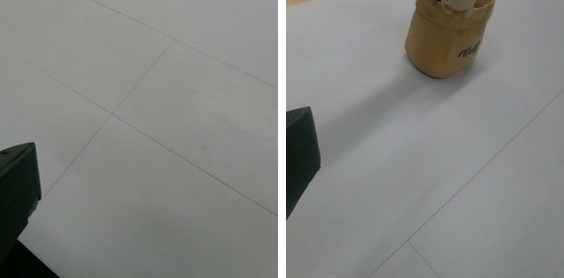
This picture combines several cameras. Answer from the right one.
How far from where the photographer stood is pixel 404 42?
1.003 feet

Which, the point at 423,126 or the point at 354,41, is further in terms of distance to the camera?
the point at 354,41

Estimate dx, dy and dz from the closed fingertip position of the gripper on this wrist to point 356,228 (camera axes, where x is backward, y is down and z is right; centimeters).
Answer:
(-7.2, 6.9, -5.5)

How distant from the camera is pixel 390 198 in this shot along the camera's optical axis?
19.6cm

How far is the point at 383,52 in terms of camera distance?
0.289 metres

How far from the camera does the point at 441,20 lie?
224 millimetres

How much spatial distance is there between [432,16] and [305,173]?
0.198 m

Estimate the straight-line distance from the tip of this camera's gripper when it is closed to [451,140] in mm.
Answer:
129

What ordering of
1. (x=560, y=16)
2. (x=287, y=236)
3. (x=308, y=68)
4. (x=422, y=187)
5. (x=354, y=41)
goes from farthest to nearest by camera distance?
(x=560, y=16) → (x=354, y=41) → (x=308, y=68) → (x=422, y=187) → (x=287, y=236)

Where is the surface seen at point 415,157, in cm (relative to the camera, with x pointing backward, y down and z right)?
(-21.9, 1.6, -0.8)

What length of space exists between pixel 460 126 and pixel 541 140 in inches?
3.31

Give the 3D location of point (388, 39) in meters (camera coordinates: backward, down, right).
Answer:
(-0.302, -0.119, -0.044)

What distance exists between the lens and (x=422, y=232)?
0.185 metres

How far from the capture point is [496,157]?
0.763ft

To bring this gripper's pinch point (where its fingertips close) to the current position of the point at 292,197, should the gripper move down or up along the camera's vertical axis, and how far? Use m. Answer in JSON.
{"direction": "down", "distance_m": 0.021}

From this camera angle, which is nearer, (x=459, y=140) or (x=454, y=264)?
(x=454, y=264)

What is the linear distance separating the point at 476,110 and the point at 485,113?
0.010 meters

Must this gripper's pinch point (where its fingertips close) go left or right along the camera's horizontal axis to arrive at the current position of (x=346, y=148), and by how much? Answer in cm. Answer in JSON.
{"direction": "left", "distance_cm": 7.2}

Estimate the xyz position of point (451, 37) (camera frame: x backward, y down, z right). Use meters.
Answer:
(-0.235, -0.095, 0.024)

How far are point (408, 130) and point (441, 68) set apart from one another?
0.077 m

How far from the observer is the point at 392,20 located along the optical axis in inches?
12.83

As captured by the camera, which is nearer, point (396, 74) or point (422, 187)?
point (422, 187)

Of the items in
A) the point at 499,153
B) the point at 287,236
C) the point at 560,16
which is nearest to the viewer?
the point at 287,236

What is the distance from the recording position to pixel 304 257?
0.539 feet

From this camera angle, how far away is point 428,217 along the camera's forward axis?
0.631 feet

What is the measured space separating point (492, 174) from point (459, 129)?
0.054m

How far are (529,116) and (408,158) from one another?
14.2 centimetres
